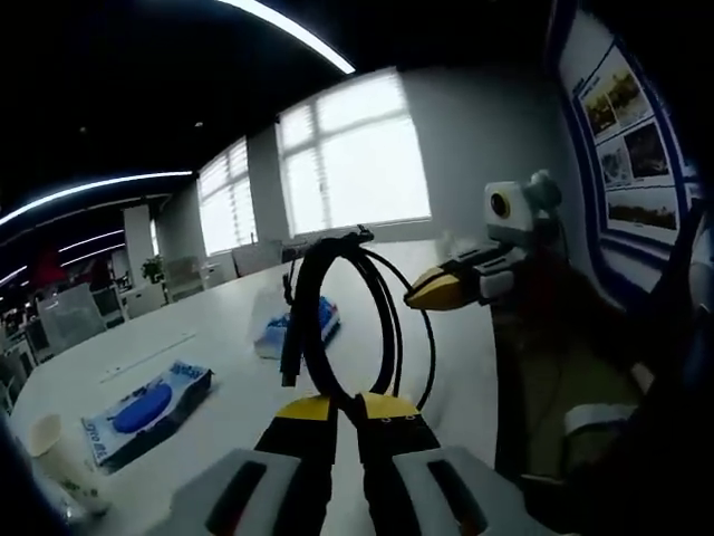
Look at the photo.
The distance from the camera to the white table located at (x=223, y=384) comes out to 0.3 m.
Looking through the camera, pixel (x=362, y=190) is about 2.4 m away.
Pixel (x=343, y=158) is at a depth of 2.3 m.
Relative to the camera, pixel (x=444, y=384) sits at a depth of 0.2 m.
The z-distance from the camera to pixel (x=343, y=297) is 0.6 m.
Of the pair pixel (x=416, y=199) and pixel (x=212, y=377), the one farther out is pixel (x=416, y=199).
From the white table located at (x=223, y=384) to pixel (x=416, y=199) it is 2.2 m.
